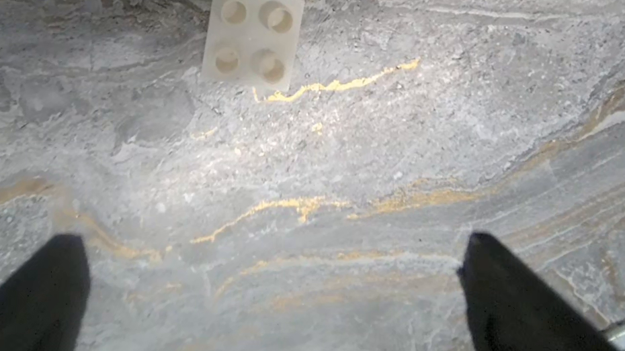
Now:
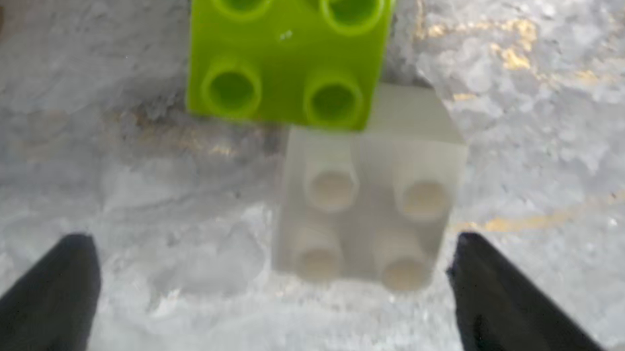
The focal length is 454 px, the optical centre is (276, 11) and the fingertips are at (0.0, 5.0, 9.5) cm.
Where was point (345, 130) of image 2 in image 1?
out of view
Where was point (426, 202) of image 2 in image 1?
[283, 22]
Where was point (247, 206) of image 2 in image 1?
[186, 69]
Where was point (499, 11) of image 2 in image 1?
out of view
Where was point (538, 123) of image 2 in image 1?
[352, 18]
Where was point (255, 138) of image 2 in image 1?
[193, 21]
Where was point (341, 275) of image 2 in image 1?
[240, 76]
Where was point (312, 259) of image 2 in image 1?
[224, 64]
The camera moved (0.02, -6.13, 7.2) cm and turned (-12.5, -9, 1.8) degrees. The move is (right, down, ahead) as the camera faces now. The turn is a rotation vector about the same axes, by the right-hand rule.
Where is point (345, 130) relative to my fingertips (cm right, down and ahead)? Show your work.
Match in image 1: out of view, so can't triangulate
Depth ≈ 7.7 cm
Right of the camera = (x - centre x) × depth / focal length = (345 - 276) × 7.7 / 454 = 1.2 cm
Down from the camera = (y - centre y) × depth / focal length = (130 - 11) × 7.7 / 454 = 2.0 cm
From the fingertips = (right, down, depth) - fingertips = (1.2, 2.0, 7.7) - (0.0, 5.0, 9.5) = (1.2, -3.0, -1.8) cm
Would closing now pinch that exact spot? no
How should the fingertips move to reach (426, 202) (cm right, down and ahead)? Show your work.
Match in image 1: (283, 22)
Lens distortion: small
With the camera's turn undone = (283, 22) rotated by (12.5, 9, -1.8) degrees = (355, -80)
Disparity in y = -80 - 202 = -282 px
Pixels from centre = -80 - 11 = -91 px
Depth = (focal length × move down - pixels from centre × move ahead) / disparity = (454 × (-6.13) - (-91) × 7.2) / (-282) = (-2783.02 - (-655.2)) / (-282) = -2127.82 / (-282) = 7.5 cm
Right of the camera ≈ 2.5 cm
Down from the camera ≈ 3.0 cm
From the fingertips = (right, down, depth) - fingertips = (2.5, 3.0, 7.5) - (0.0, 5.0, 9.5) = (2.5, -2.0, -2.0) cm
Would closing now pinch that exact spot? no
